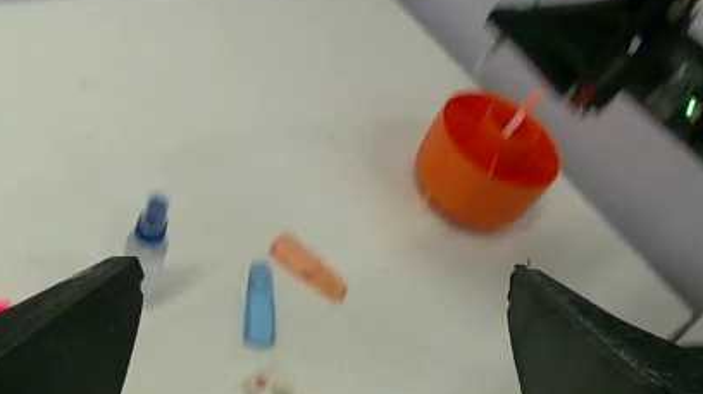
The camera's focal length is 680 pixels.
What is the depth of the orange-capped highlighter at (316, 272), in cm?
65.0
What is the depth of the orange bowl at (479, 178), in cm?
72.8
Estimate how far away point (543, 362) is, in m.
0.120
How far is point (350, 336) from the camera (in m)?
0.626
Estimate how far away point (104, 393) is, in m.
0.128
